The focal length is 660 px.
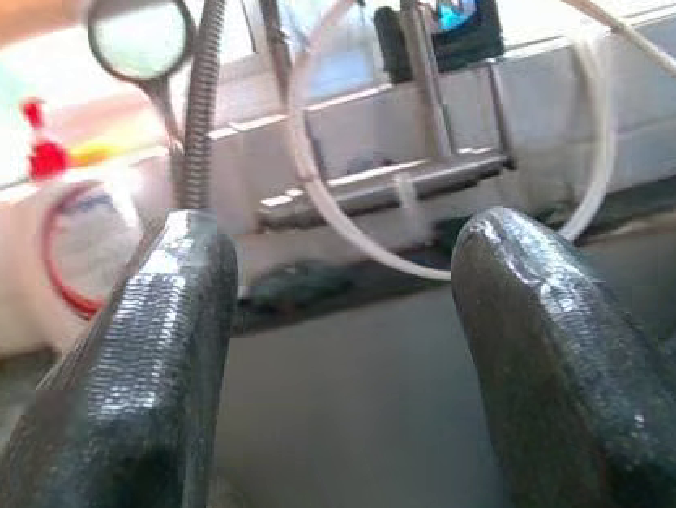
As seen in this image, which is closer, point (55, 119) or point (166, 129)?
point (166, 129)

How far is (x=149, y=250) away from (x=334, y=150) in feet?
1.373

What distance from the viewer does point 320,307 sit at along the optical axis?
0.464m

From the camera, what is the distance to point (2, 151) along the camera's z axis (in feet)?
1.816

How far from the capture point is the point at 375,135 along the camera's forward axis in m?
0.493

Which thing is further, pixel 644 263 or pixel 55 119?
pixel 55 119

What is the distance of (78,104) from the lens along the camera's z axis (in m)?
0.554

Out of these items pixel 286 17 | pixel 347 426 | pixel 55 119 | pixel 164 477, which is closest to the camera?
pixel 164 477

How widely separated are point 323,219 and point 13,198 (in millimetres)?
218

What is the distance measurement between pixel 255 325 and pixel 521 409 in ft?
1.296

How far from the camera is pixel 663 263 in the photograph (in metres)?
0.472

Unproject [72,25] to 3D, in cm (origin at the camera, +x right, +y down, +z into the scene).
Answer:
(-20.1, -17.2, 46.5)

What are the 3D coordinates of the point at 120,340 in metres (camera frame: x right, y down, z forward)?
(-0.022, 0.009, 0.064)

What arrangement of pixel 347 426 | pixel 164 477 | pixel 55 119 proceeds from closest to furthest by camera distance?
1. pixel 164 477
2. pixel 347 426
3. pixel 55 119

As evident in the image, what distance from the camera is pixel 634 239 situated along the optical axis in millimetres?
467

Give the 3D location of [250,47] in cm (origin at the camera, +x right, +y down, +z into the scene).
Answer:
(-7.6, -17.7, 54.4)

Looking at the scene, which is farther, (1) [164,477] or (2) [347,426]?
(2) [347,426]

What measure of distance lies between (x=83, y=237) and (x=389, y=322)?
223mm

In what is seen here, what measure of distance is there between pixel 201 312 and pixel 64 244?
40.9 cm

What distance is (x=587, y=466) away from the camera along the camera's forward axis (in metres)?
0.062

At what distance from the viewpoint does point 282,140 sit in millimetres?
476

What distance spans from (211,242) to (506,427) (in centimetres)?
4.4

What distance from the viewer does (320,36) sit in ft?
1.430
